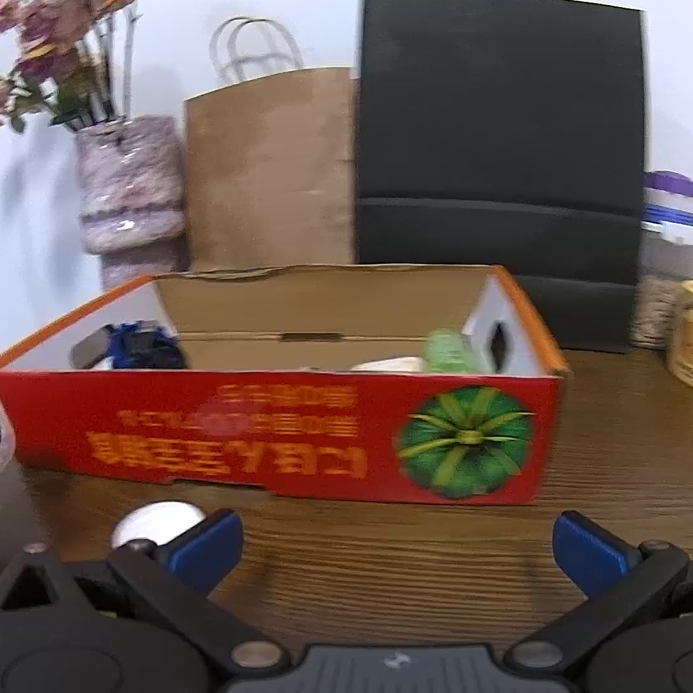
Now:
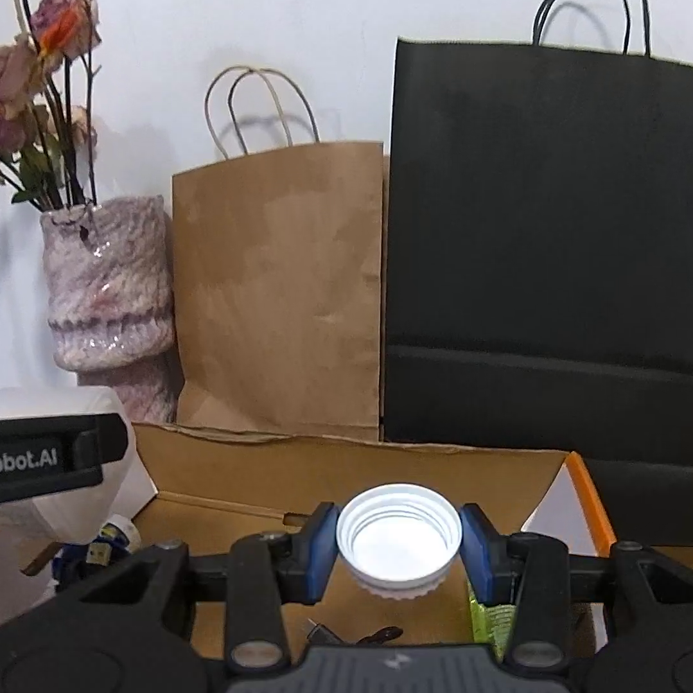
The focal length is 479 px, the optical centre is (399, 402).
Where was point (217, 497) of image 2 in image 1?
[225, 329]
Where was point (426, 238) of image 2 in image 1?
[383, 123]
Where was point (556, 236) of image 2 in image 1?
[473, 117]
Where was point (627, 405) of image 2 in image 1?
[535, 232]
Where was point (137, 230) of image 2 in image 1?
[160, 140]
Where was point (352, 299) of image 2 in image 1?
[330, 177]
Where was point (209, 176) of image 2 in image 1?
[215, 99]
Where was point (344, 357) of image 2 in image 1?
[324, 219]
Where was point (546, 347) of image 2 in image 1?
[471, 192]
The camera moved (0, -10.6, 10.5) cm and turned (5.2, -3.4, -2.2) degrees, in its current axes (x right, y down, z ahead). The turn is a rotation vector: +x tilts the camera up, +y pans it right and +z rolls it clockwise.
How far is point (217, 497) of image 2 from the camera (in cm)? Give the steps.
Match in image 1: (225, 329)
Lens distortion: too large to triangulate
Estimated depth ~ 33.8 cm
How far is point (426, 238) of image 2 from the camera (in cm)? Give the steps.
Match in image 1: (383, 123)
Lens distortion: too large to triangulate
Estimated depth ~ 27.2 cm
